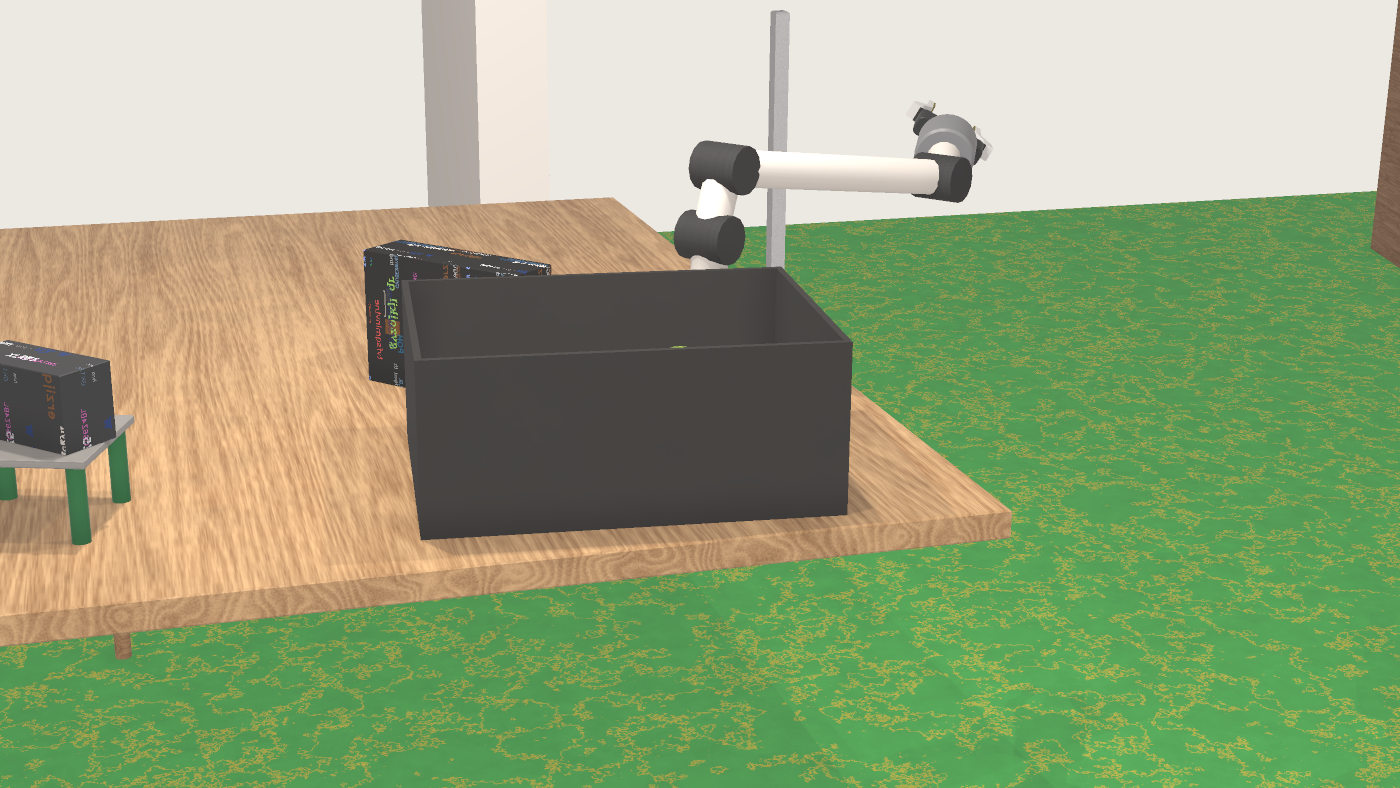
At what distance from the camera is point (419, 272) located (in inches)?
85.61

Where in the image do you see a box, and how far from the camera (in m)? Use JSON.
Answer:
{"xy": [54, 398], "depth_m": 1.736}

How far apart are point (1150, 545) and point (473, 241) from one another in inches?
66.53

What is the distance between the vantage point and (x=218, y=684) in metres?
3.310

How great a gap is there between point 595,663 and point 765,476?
1.642m

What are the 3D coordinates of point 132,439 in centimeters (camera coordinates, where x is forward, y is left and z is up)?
(204.9, 59.4, -4.8)

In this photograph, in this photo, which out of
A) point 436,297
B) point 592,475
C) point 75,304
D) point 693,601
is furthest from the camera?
point 693,601

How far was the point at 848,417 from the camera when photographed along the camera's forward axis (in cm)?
182.2

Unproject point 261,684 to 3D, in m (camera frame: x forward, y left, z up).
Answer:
(3.311, 0.741, -0.491)

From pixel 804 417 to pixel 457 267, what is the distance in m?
0.514

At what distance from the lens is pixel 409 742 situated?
10.220 feet

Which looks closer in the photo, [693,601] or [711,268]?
[711,268]

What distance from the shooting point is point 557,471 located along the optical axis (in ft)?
5.860

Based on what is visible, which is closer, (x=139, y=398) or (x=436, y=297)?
(x=436, y=297)

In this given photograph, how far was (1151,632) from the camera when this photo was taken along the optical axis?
3.544 metres

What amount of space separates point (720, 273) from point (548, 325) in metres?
0.189

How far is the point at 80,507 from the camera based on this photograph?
1.754 metres

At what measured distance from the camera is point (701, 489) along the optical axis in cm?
181.7
